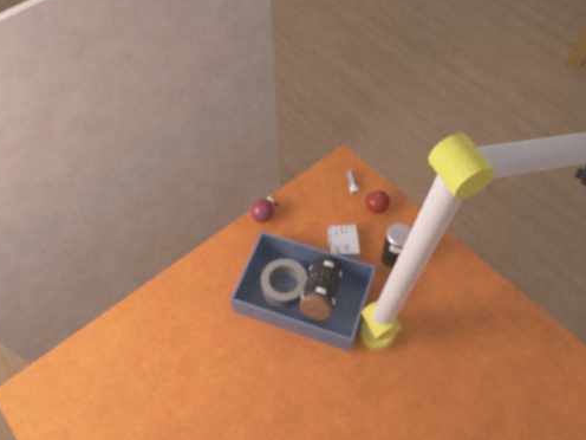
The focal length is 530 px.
Q: Depth to the ball near (261,211), please. I need it in m. No need to be exact.
A: Depth: 1.4 meters.
Q: What's the distance from my viewpoint to the spot at pixel (40,250)? I need it in m. No need to be exact.
A: 1.5 meters, roughly.
Q: How far is the jar near (320,288) from me, looking through this camera? I need it in m. No need to be exact.
A: The camera is 1.2 meters from the jar near (320,288).
Q: Depth of the can near (395,244) from the viewer? I need it in m. No need to be exact.
A: It's about 1.3 meters away.
